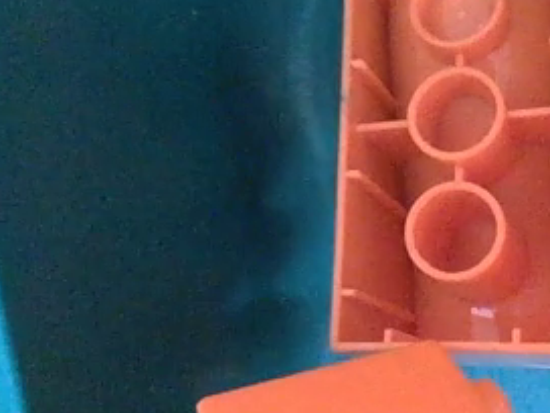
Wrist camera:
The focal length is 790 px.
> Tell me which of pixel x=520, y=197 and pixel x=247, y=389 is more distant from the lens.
pixel x=520, y=197
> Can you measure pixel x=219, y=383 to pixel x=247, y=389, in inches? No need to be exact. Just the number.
1
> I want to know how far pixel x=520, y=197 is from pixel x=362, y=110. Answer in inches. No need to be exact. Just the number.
1
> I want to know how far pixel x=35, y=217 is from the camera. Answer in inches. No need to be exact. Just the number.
4
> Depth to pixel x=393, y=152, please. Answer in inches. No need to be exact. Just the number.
5
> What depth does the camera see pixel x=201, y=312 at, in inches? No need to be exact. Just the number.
5
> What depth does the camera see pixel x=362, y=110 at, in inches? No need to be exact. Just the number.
4
